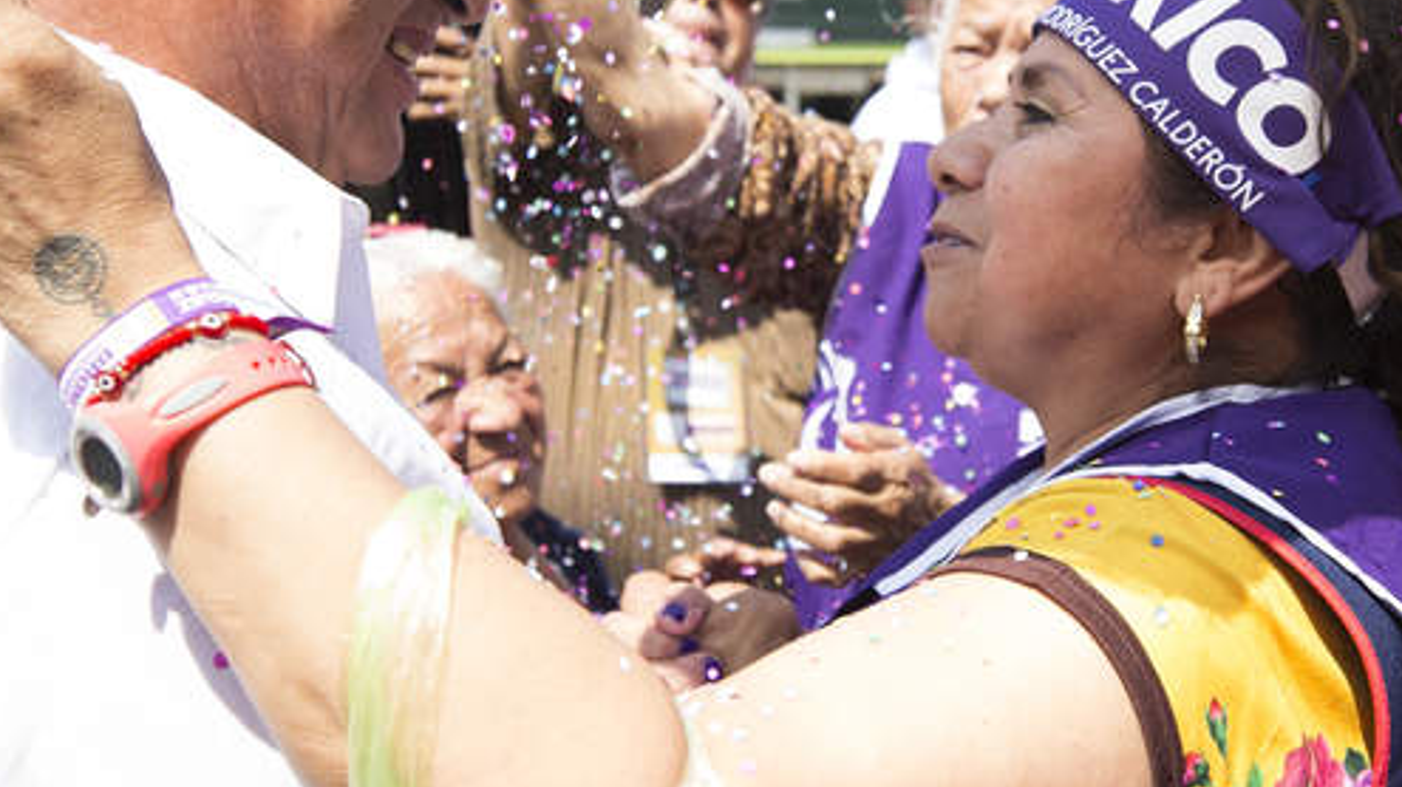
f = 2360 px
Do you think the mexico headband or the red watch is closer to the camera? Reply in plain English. The red watch, it seems.
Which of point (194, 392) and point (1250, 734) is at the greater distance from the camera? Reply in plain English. Point (1250, 734) is deeper.
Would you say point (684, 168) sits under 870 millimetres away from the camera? nope
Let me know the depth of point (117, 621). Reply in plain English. Somewhere near 664 millimetres.
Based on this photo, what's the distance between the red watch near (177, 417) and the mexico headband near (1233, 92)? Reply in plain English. roughly 449 millimetres
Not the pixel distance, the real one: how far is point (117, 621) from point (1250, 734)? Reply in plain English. Around 351 millimetres, point to point.
